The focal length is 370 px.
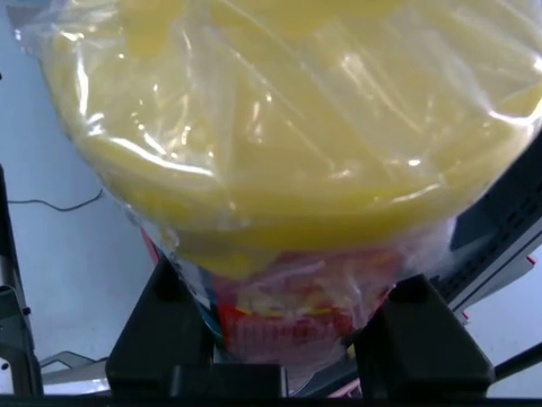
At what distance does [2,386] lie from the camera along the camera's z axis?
39.3 centimetres

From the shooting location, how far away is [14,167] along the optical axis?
144.7cm

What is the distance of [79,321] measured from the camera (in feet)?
3.639

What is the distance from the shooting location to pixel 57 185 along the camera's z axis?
1.402 metres

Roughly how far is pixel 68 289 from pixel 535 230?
1236 millimetres

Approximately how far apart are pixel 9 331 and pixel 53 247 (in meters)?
0.934

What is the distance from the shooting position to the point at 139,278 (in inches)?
46.95

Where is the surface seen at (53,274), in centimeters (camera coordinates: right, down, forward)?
(-73.4, 23.9, 119.6)

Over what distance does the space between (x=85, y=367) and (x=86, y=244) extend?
52.1 centimetres

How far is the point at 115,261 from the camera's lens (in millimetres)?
1224

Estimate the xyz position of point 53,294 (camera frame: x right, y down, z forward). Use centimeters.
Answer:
(-70.9, 29.7, 115.5)

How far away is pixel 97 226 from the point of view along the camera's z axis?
1.302m

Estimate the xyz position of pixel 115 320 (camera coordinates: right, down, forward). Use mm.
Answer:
(-482, 363, 1114)

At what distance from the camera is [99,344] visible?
3.515 ft

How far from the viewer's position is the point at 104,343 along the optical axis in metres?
1.074
